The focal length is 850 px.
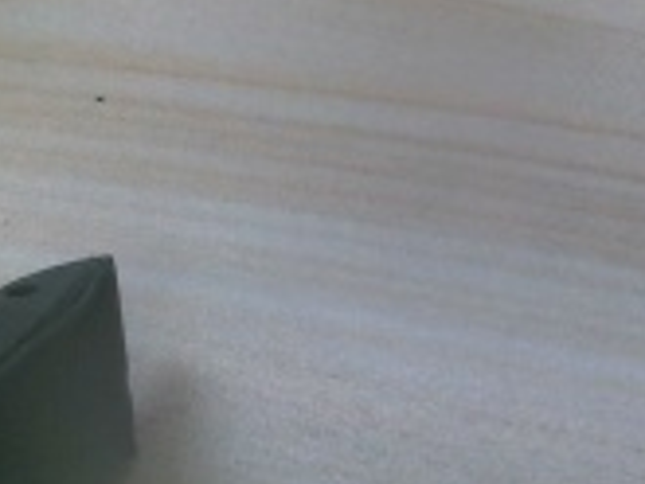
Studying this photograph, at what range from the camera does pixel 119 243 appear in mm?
120

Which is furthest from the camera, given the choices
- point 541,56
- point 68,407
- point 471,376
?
point 541,56

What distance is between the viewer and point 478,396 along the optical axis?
104mm

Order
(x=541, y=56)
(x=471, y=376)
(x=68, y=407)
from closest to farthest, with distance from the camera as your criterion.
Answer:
(x=68, y=407)
(x=471, y=376)
(x=541, y=56)

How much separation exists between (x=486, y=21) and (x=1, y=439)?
0.094 m

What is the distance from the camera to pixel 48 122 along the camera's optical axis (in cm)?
13.0

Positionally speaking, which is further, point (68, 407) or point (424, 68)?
point (424, 68)

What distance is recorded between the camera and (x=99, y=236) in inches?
4.74

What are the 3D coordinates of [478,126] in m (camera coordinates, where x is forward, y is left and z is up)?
(0.122, -0.023, 0.017)

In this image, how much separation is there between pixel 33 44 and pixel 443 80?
0.210ft

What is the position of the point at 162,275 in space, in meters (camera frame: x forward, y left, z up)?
(0.116, 0.021, -0.004)

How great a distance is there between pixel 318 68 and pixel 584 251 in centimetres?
4.9

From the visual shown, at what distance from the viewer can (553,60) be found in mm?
127

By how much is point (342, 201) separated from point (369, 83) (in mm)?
21

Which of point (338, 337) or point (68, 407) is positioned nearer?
point (68, 407)

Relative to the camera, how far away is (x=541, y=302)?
0.109 m

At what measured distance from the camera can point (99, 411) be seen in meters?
0.086

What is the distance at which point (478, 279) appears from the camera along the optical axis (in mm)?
111

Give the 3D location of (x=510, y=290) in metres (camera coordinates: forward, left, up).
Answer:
(0.110, -0.025, -0.006)

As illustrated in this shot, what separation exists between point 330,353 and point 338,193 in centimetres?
2.4

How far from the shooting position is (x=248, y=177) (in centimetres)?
12.2

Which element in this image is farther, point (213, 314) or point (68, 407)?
point (213, 314)
